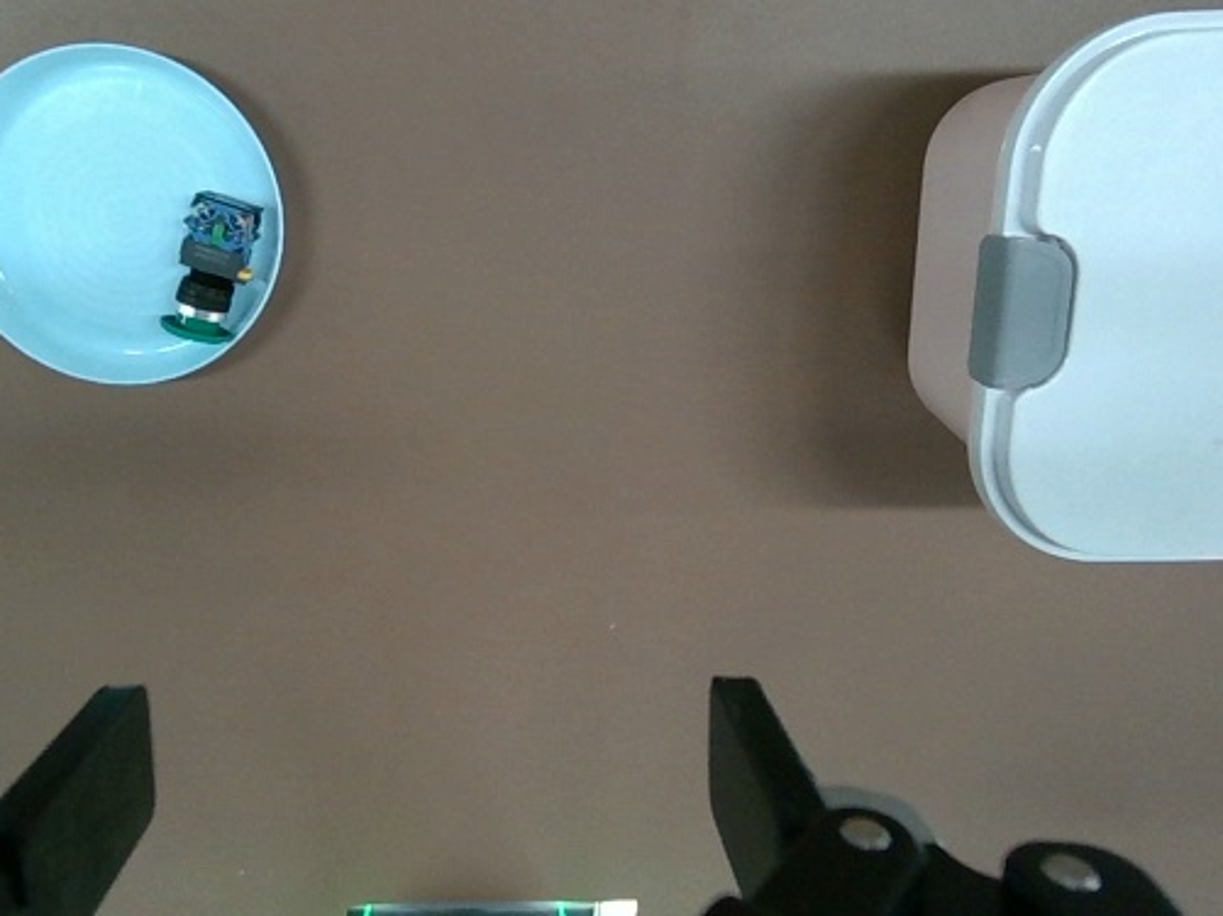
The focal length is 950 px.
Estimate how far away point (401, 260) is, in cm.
53.4
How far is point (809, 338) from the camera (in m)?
0.55
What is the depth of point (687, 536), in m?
0.58
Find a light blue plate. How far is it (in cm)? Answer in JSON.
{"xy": [79, 157], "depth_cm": 51.6}
